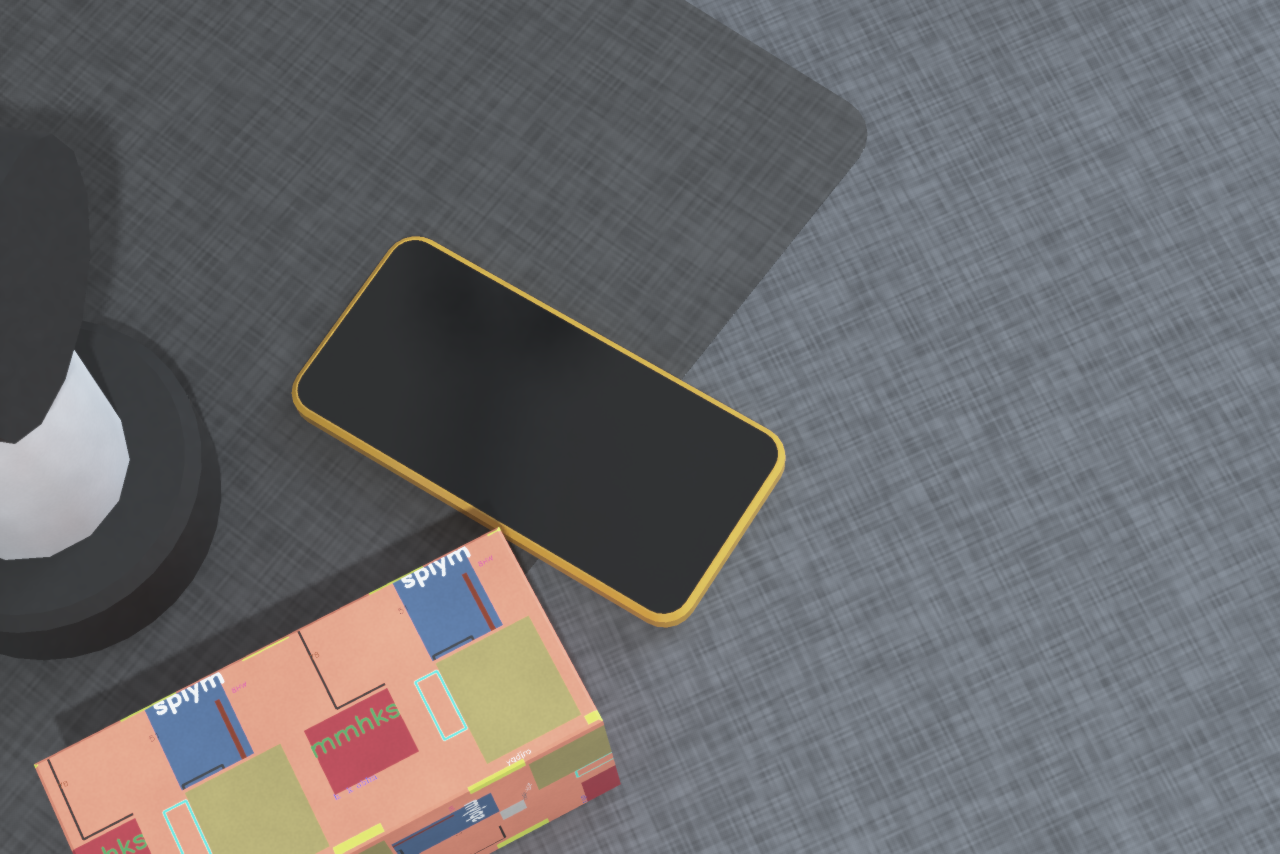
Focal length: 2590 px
The scene depth at the phone @ column 540, row 430 is 0.77 m.
From the viewpoint of this photo, the box @ column 356, row 733 is 0.68 m away.
In this image, the depth of the spot at pixel column 595, row 429 is roughly 0.77 m.
